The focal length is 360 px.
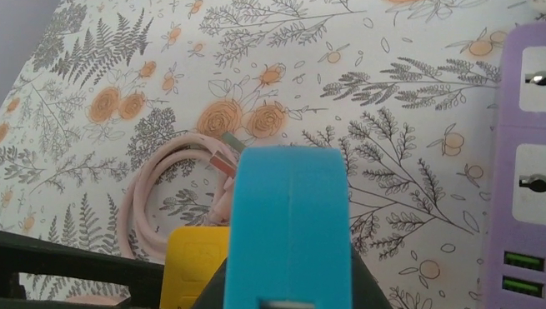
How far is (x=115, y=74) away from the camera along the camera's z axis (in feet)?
1.176

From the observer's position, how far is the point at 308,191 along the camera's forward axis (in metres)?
0.065

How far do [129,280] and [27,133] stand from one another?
0.332 meters

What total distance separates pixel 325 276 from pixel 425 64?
0.195 metres

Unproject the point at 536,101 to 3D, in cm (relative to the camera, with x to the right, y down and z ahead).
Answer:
(11.5, -2.3, 15.8)

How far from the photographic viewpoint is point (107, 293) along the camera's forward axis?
255mm

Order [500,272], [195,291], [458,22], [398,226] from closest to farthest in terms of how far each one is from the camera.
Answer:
[195,291] < [500,272] < [398,226] < [458,22]

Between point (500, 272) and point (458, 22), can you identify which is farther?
point (458, 22)

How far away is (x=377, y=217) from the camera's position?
19.8 cm

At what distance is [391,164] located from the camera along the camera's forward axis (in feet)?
0.674

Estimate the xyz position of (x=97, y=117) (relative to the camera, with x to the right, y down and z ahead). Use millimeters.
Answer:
(-172, -36, 343)

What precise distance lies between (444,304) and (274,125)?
0.476 feet

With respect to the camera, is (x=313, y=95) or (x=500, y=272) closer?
(x=500, y=272)

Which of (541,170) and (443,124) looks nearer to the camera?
(541,170)

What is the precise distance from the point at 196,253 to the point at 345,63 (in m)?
0.174

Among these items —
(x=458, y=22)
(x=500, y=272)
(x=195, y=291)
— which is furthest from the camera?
(x=458, y=22)

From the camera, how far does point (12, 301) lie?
85 mm

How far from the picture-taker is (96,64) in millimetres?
382

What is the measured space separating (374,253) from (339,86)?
0.110 meters

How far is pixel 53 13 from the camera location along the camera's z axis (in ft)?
1.583

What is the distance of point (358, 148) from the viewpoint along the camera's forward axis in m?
0.217

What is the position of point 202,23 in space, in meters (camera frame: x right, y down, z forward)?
(-0.066, -0.122, 0.331)

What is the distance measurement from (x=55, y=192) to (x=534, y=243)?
35.6 centimetres
